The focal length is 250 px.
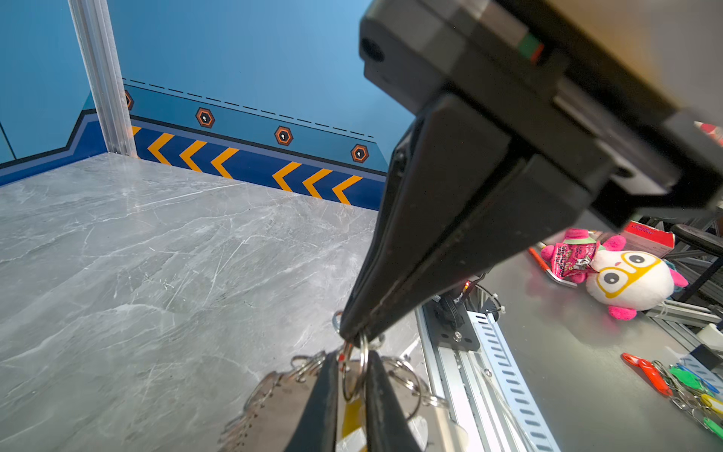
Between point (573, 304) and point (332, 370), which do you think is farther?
point (573, 304)

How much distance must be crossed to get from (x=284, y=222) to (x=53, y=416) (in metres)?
0.355

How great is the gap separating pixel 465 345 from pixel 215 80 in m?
0.708

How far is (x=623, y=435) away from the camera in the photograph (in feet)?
0.983

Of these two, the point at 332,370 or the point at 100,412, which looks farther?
the point at 100,412

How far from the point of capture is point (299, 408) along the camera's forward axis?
106mm

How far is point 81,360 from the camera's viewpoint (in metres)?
0.244

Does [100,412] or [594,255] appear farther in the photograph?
[594,255]

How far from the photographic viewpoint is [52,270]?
12.48 inches

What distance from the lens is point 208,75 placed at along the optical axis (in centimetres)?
58.6

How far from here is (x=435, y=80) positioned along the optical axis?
0.064 metres

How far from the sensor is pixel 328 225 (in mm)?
538

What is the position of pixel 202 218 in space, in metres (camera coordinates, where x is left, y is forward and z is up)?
(0.276, 0.467, 0.005)

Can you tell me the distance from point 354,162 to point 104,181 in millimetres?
524

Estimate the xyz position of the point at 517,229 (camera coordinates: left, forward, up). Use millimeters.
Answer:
(-43, 66, -2)

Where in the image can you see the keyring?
(355,372)

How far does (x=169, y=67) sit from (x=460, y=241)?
29.86 inches

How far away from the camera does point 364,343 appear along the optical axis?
88mm
